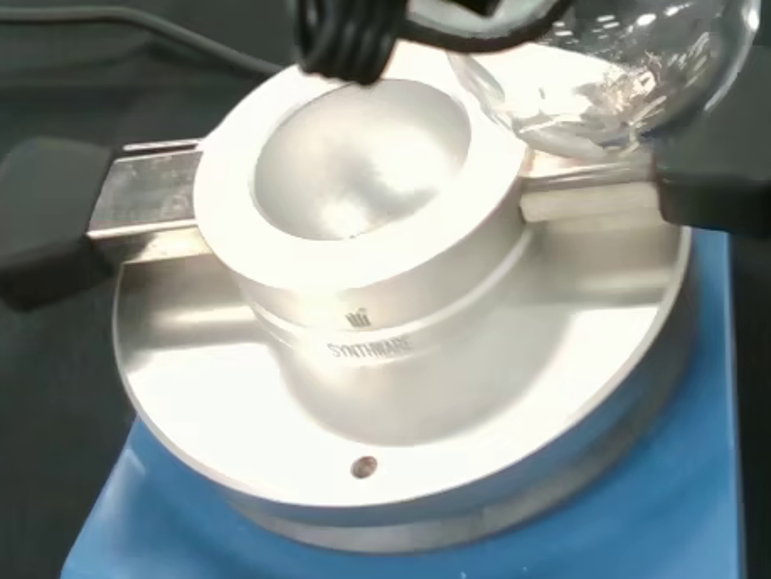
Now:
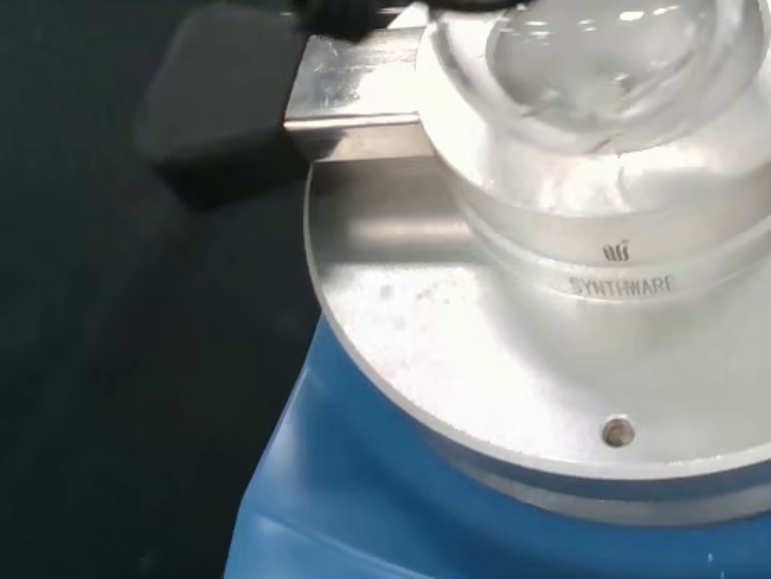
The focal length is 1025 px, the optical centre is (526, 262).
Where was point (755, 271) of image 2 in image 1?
[479, 329]
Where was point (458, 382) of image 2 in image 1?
[238, 439]
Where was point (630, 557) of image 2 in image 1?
out of view
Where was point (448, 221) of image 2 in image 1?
[236, 307]
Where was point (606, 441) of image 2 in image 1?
[355, 475]
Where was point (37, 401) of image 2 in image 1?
out of view
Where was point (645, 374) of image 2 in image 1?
[390, 418]
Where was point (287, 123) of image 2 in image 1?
[90, 232]
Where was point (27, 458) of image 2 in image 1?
out of view
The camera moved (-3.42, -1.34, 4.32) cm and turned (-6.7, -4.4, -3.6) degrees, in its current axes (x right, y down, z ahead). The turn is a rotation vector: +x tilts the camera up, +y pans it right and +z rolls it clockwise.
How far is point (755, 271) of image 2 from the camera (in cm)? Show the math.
Match in image 1: (479, 329)
Lens distortion: small
With the camera's turn undone = (479, 329) rotated by (6.7, 4.4, 3.6) degrees = (557, 208)
Disparity in x = 557 − 755 = -198 px
Pixels from centre = 557 − 526 = 31 px
Depth = (focal length × move right − pixels from centre × move ahead) ÷ disparity = (1025 × (-3.42) − 31 × 4.32) ÷ (-198) = (-3505.5 − 133.92) ÷ (-198) = -3639.42 ÷ (-198) = 18.4 cm
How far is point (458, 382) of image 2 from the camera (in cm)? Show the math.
Match in image 1: (238, 439)
Lens distortion: small
With the camera's turn undone = (238, 439) rotated by (6.7, 4.4, 3.6) degrees = (318, 300)
Disparity in x = 318 − 458 = -140 px
Pixels from centre = 318 − 526 = -208 px
Depth = (focal length × move right − pixels from centre × move ahead) ÷ disparity = (1025 × (-3.42) − (-208) × 4.32) ÷ (-140) = (-3505.5 − (-898.56)) ÷ (-140) = -2606.94 ÷ (-140) = 18.6 cm
